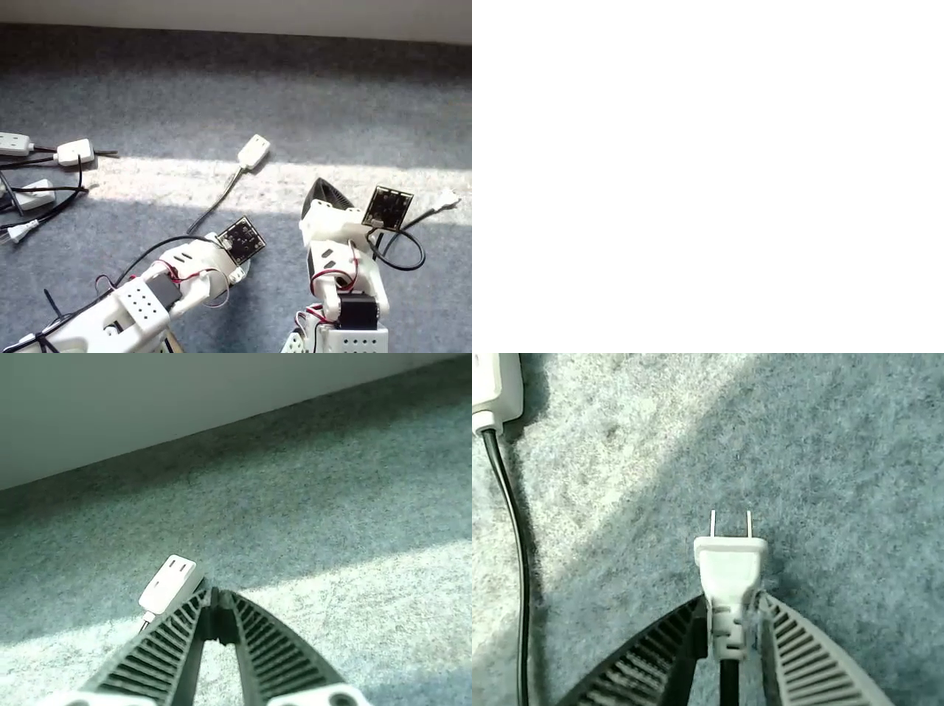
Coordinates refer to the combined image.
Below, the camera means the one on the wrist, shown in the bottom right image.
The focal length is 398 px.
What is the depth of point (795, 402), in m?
0.170
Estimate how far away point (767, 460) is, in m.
0.163
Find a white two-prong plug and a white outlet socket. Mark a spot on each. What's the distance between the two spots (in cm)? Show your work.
White two-prong plug: at (729, 567), depth ≈ 12.8 cm
White outlet socket: at (481, 378), depth ≈ 16.9 cm
Gap in the image plane ≈ 13.1 cm
Depth gap = 16.9 - 12.8 = 4.1 cm
Straight-line distance = √(gap in the image plane² + depth gap²) = √(13.1² + 4.1²) = 13.7 cm
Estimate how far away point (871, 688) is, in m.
0.084
